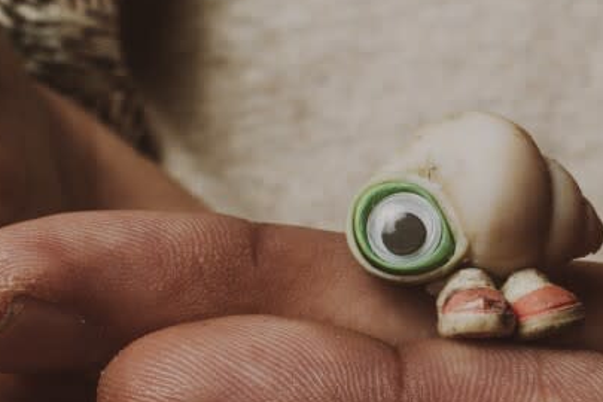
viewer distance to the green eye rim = 8.6 inches
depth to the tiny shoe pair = 8.3 inches
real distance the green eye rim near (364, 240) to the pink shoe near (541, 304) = 0.9 inches
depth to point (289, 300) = 8.8 inches
